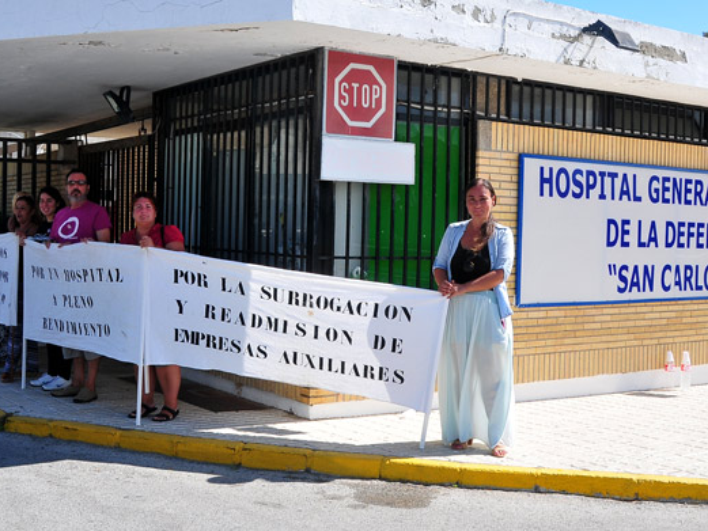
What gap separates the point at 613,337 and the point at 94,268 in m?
5.29

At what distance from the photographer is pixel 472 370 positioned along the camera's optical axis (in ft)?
22.3

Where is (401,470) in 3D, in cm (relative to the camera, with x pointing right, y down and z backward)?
(32, 136, -636)

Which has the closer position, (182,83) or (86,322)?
(86,322)

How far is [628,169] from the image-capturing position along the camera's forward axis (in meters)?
9.92

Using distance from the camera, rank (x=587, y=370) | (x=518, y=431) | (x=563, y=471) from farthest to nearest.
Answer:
(x=587, y=370) → (x=518, y=431) → (x=563, y=471)

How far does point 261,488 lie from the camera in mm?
6043

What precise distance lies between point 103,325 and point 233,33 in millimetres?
2511

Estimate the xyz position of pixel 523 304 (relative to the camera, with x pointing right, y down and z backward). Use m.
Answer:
(1.62, 0.37, -9.09)

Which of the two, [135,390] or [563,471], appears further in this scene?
[135,390]

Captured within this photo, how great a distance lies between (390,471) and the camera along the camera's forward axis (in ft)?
20.9

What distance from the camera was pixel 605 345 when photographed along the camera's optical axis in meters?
9.81

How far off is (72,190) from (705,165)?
6836 millimetres

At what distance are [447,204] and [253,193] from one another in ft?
5.88

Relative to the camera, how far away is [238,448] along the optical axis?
6656mm

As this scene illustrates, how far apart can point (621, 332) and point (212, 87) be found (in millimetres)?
4867

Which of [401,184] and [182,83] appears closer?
[401,184]

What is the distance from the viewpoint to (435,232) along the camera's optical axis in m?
8.76

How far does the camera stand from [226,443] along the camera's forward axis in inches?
265

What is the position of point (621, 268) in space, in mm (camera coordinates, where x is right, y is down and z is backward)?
(2755, 28, -9838)

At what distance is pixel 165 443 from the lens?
6812 mm

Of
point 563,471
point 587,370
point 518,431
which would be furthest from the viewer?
point 587,370

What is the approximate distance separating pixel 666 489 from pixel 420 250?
3.32m
